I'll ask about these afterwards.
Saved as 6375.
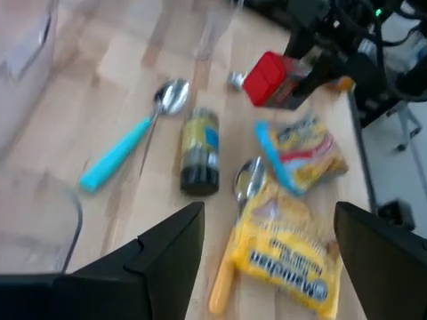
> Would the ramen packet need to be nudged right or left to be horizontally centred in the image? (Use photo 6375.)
left
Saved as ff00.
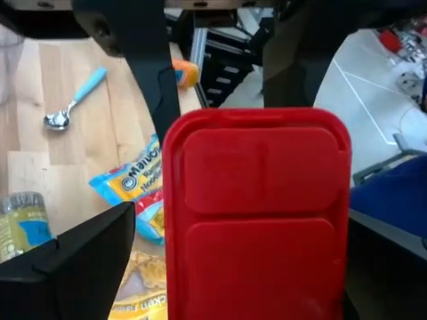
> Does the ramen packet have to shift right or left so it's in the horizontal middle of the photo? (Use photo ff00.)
right
